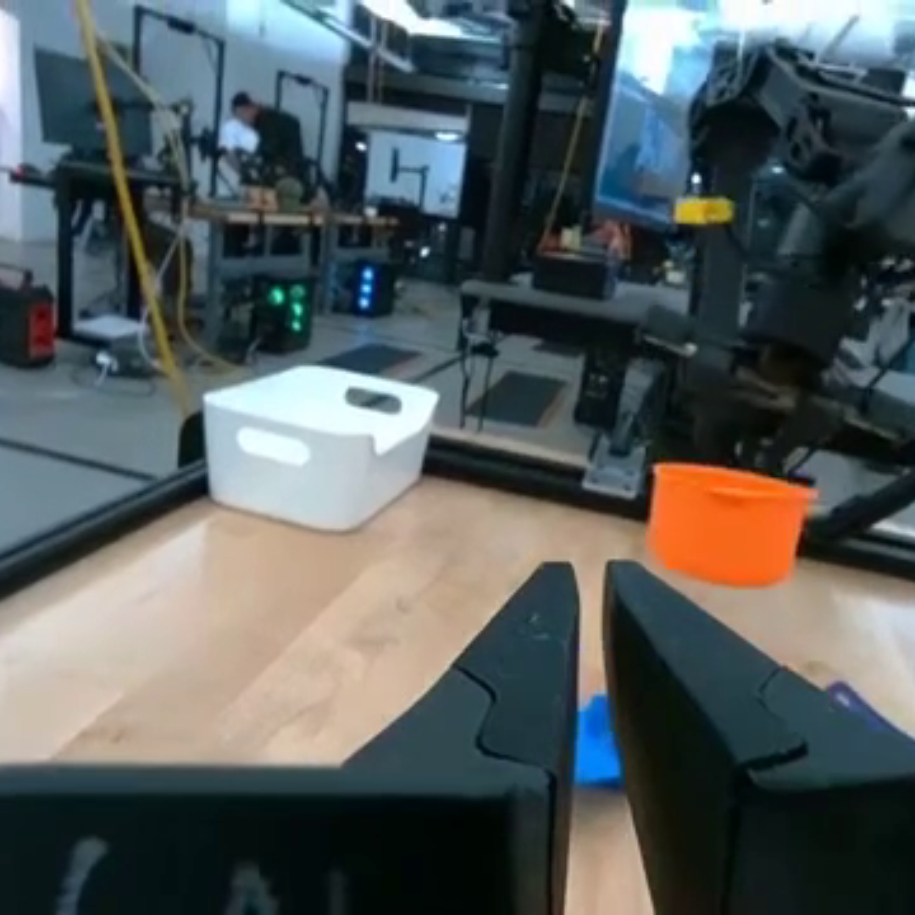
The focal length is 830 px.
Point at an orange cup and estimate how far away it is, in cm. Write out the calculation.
Position in the image: (725, 512)
Endpoints: (652, 514), (797, 538)
Span in pixels = √((797 − 652)² + (538 − 514)²) = 147 px
Actual span ≈ 8.3 cm
Distance from the camera = focal length × actual span ÷ span in pixels = 830 × 8.3 ÷ 147 = 46.9 cm
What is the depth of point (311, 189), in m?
5.102
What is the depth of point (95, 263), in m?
4.645
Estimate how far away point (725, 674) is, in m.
0.072
